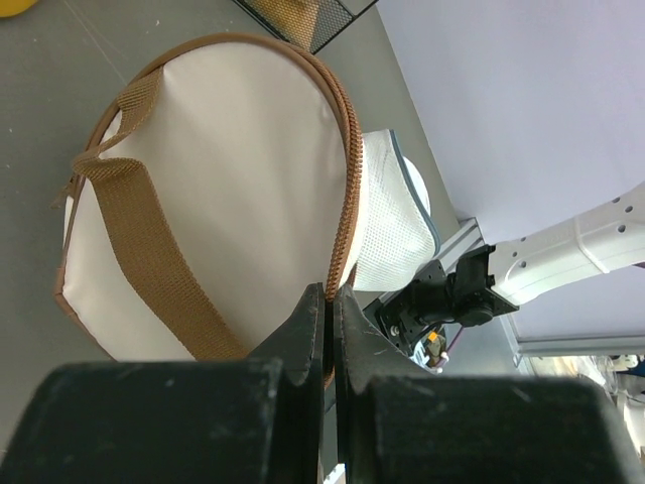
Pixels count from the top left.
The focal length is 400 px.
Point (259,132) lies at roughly 15.3 centimetres from the camera.
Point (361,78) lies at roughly 63.4 centimetres from the camera.
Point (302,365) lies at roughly 7.5 centimetres from the camera.
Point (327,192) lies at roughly 14.4 centimetres from the camera.
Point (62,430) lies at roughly 3.1 centimetres from the camera.
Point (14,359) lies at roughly 25.6 centimetres from the camera.
